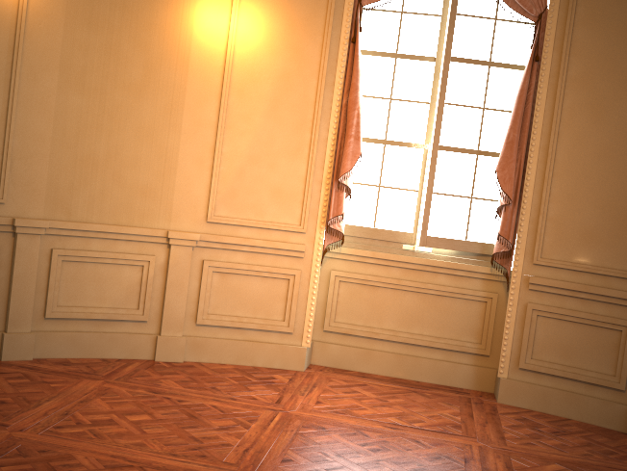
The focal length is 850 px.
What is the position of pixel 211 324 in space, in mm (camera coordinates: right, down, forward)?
(-707, 610, 5883)

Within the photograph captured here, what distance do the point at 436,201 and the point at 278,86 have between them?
4.49 ft

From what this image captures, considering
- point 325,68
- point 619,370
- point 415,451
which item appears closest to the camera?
point 415,451

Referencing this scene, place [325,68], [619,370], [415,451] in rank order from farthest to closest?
1. [325,68]
2. [619,370]
3. [415,451]

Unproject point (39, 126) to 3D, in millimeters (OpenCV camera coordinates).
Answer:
(-1700, -675, 5261)

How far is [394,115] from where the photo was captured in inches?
242

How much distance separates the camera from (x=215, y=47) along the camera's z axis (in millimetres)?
5731

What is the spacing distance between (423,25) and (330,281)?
1.95m

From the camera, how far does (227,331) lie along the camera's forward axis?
5.95 m

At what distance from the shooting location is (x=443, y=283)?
614cm

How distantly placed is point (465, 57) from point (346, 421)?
268 cm

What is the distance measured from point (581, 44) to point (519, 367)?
2175 millimetres

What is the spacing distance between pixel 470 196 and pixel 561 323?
106 centimetres

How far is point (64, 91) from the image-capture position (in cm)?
533

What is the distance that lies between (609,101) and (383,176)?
1.61 meters

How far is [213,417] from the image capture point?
4642 millimetres

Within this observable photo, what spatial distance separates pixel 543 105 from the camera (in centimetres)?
571

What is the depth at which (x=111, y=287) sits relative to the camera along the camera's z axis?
564cm

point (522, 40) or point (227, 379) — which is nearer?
point (227, 379)

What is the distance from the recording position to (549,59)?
569 cm

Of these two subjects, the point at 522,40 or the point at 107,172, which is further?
the point at 522,40

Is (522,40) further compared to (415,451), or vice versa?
(522,40)

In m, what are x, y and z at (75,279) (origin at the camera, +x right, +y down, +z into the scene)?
(-1.55, 0.29, 5.52)
